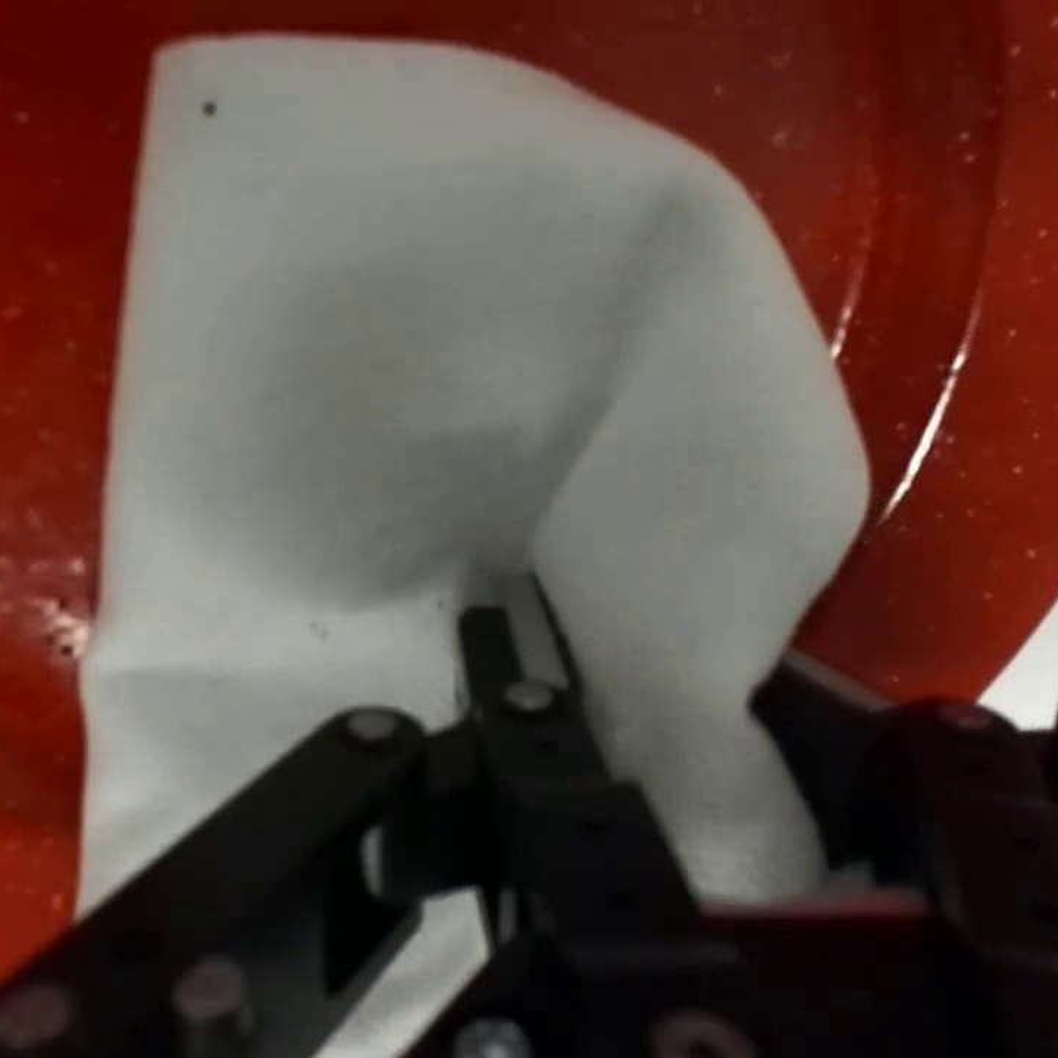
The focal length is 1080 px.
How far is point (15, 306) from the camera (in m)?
0.152
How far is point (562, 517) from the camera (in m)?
0.155
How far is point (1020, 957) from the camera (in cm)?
7.8
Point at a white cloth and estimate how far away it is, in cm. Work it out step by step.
Pixel: (473, 362)
Opposite edges: (112, 459), (847, 543)
Apparent size = sqrt((847 - 112)^2 + (543 - 459)^2) = 740 px
Physical size ≈ 10.3 cm
Depth = focal length * physical size / apparent size = 1080 * 10.3 / 740 = 15.0 cm
